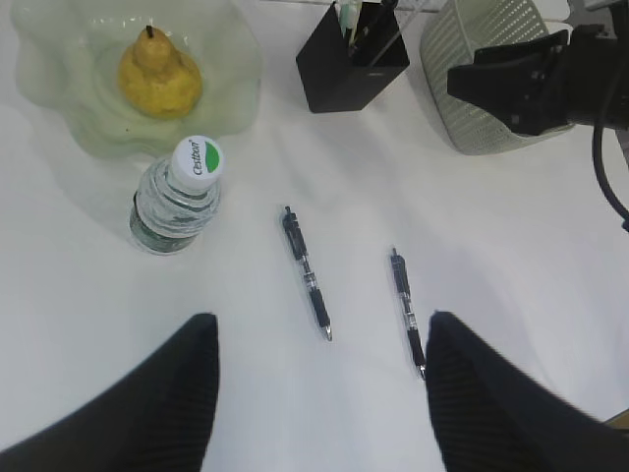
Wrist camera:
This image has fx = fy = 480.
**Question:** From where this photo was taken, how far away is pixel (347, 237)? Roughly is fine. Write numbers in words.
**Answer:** Fifty-five centimetres

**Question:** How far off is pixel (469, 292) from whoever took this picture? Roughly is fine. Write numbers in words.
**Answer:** Sixty centimetres

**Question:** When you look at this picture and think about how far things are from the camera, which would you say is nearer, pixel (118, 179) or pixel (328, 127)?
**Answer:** Pixel (118, 179)

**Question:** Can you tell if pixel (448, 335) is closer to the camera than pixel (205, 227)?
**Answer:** Yes

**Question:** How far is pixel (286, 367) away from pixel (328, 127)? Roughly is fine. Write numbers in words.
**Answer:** Twenty-eight centimetres

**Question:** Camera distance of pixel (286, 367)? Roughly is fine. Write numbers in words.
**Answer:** Forty-eight centimetres

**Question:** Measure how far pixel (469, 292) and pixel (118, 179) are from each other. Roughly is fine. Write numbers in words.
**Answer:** Forty-two centimetres

